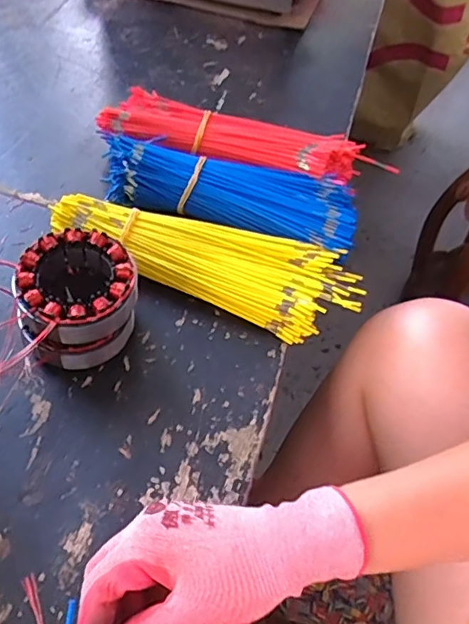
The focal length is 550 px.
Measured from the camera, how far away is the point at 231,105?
653 millimetres

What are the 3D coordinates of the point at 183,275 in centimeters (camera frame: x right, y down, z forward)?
(-4.3, -3.1, 46.2)

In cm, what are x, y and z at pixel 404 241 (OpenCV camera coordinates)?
(38.3, -16.1, 129.9)

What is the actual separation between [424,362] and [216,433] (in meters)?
0.184

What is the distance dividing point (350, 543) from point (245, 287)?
0.739 ft

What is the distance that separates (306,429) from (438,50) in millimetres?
1033

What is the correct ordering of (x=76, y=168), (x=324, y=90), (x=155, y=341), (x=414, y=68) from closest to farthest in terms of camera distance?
(x=155, y=341), (x=76, y=168), (x=324, y=90), (x=414, y=68)

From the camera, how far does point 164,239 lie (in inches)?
18.51

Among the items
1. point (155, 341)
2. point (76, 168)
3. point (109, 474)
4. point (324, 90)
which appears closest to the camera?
point (109, 474)

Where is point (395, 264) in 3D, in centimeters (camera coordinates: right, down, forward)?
(36.5, -10.8, 130.7)

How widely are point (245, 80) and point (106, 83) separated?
0.171 metres

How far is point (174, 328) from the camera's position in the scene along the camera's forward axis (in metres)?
0.459

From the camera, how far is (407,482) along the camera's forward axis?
0.320 m

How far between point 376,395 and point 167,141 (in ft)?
1.027

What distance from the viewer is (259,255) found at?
0.480 metres

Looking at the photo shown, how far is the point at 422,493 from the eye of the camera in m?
0.313

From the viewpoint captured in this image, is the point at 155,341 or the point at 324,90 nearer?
the point at 155,341

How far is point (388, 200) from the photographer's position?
4.358 feet

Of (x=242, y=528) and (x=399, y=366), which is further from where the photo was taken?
(x=399, y=366)

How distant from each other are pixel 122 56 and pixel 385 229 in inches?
31.21

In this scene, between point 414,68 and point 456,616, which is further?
point 414,68

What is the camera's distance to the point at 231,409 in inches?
16.54

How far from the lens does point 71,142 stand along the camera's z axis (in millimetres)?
582
